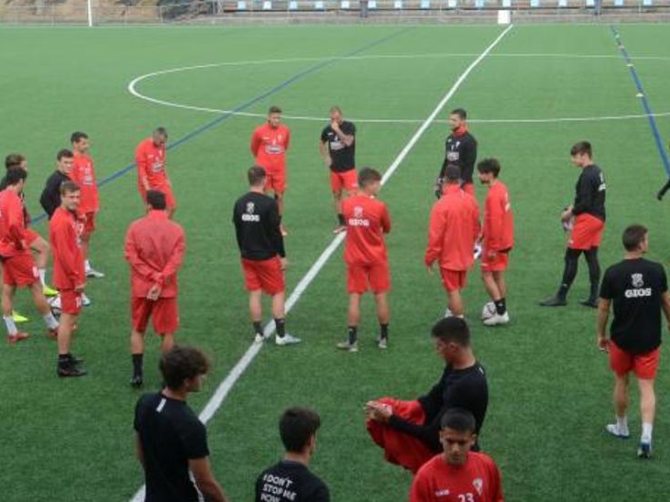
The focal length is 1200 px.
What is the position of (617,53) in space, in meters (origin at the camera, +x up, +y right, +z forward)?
(6.98, 9.97, 42.47)

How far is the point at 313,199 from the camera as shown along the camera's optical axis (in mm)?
20481

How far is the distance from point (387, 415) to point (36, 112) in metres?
25.1

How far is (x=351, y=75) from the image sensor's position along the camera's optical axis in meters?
37.3

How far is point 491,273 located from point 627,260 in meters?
3.70

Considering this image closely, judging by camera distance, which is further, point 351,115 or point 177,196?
point 351,115

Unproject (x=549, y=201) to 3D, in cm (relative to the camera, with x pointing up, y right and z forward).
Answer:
(81, 353, 1978)

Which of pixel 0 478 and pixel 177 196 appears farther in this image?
pixel 177 196

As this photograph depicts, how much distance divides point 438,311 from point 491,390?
2.75 meters

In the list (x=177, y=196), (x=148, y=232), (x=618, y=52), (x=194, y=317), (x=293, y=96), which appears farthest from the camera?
(x=618, y=52)

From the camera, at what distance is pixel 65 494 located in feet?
31.2

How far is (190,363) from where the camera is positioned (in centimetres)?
710

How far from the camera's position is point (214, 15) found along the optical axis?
218 ft

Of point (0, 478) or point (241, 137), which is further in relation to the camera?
point (241, 137)

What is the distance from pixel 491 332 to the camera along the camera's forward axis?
13545 mm

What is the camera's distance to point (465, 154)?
16.8 m

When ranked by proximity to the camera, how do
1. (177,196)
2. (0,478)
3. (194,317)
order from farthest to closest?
(177,196) > (194,317) > (0,478)

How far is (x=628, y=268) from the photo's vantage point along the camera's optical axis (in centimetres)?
1000

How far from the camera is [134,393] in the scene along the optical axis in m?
11.8

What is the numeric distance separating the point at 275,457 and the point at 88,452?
63.8 inches

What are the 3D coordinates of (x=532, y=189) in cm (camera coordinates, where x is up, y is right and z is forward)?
(107, 342, 2076)

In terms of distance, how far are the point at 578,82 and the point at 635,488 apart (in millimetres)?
26142

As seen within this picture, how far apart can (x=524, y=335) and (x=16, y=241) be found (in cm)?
572
